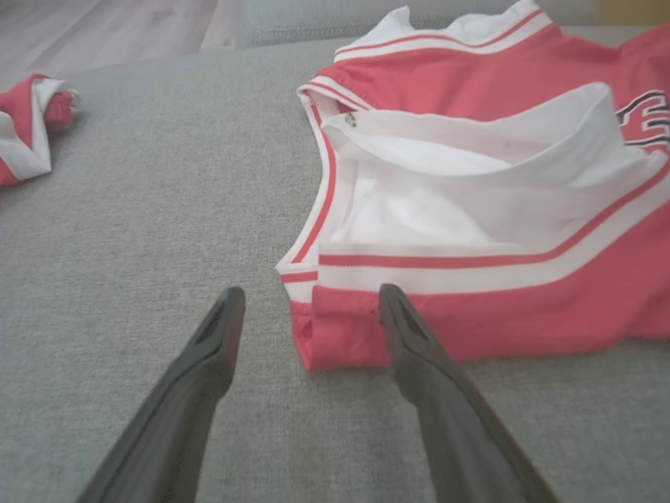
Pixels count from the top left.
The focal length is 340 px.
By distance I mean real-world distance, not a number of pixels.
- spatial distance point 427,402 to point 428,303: 1.9 inches
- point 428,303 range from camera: 4.6 inches
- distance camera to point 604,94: 4.9 inches
